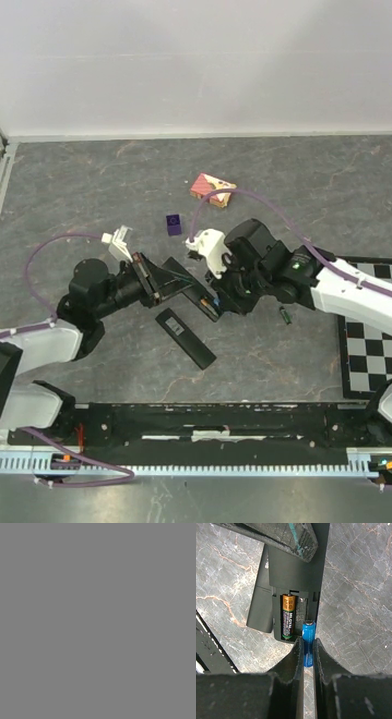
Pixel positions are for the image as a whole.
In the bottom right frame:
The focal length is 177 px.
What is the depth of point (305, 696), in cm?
28.8
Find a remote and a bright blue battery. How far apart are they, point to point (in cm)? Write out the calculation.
Remote: at (296, 572), depth ≈ 11.8 cm
Bright blue battery: at (308, 635), depth ≈ 13.1 cm
Gap across the image ≈ 4.4 cm
Depth gap = 13.1 − 11.8 = 1.3 cm
Total distance = √(gap across the image² + depth gap²) = √(4.4² + 1.3²) = 4.6 cm
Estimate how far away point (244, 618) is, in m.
0.268
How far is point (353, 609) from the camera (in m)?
0.251
